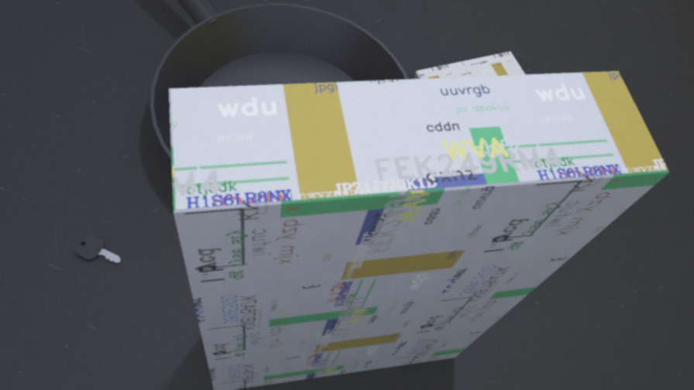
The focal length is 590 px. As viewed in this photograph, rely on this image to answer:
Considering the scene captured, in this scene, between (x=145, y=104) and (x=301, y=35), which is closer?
(x=145, y=104)

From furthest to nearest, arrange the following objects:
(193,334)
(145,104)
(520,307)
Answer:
(145,104), (520,307), (193,334)

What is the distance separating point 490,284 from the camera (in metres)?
0.33

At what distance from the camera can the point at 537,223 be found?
0.862ft

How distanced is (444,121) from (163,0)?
1.641ft

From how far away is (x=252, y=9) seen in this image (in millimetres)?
591

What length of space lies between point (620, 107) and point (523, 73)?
413 millimetres

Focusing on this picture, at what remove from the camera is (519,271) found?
31.9 cm

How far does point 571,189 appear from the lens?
238 mm

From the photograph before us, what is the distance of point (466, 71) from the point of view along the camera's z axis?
63.7cm

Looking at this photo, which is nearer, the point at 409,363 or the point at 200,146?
the point at 200,146

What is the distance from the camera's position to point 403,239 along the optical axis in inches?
9.95

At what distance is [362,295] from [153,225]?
0.868ft

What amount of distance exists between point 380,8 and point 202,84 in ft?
0.75

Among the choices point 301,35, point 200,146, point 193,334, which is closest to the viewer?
point 200,146

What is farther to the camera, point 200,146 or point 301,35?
point 301,35

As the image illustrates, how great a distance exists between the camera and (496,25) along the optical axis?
0.69m

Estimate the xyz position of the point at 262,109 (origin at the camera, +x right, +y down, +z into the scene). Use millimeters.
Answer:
(-32, -32, 225)

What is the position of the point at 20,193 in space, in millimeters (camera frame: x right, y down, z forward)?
(-277, -2, 504)

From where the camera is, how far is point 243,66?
1.977ft

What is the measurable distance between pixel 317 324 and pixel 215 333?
2.26 inches

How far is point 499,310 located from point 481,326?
0.113 ft

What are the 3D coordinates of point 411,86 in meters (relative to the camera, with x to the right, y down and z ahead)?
(0.026, -0.044, 0.241)
